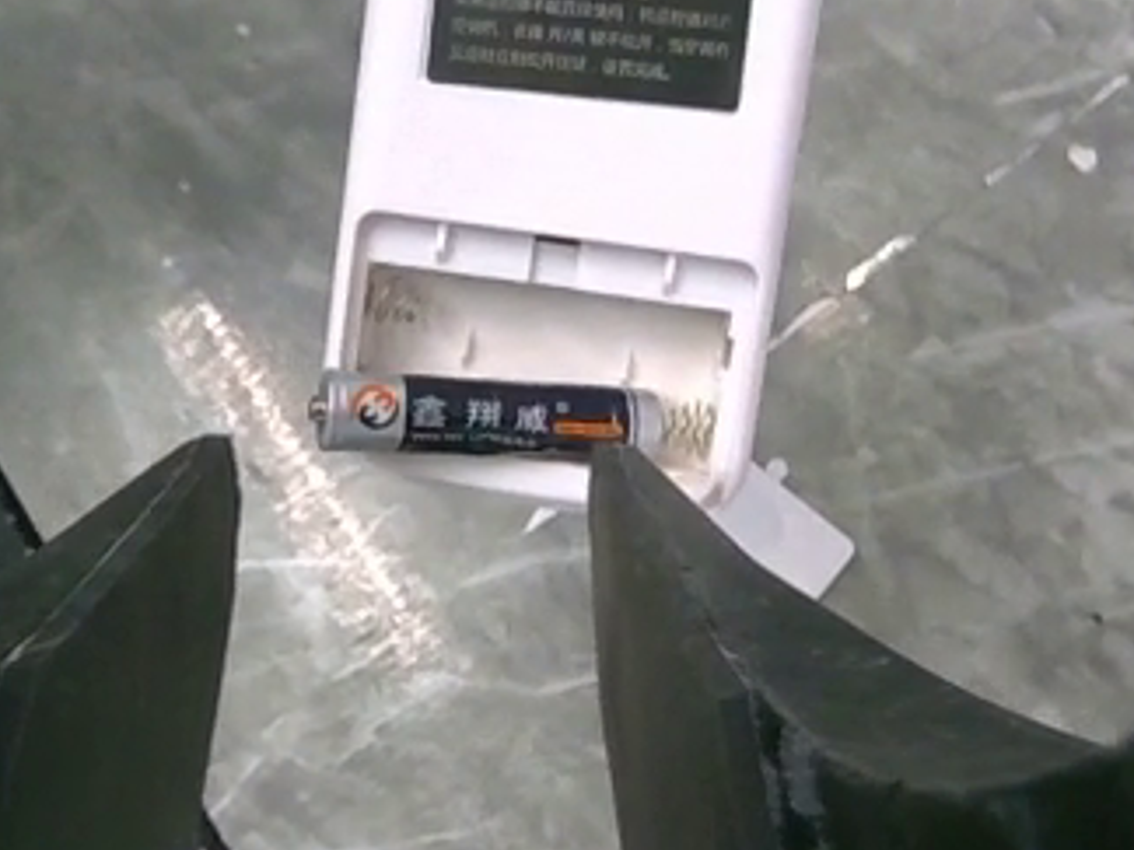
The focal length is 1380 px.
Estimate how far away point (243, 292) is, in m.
0.350
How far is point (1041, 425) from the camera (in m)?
0.304
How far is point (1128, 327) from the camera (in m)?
0.304
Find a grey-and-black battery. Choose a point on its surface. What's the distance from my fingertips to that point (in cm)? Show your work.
Where the fingertips would meet: at (406, 471), depth ≈ 14.9 cm
Grey-and-black battery: at (365, 414), depth ≈ 16.3 cm
Ahead = object depth − fingertip depth = 16.3 − 14.9 = 1.4 cm
Right of the fingertips ≈ -0.5 cm
Down from the fingertips ≈ -0.5 cm
Distance = √(ahead² + right² + down²) = √(1.4² + (-0.5)² + (-0.5)²) = 1.6 cm
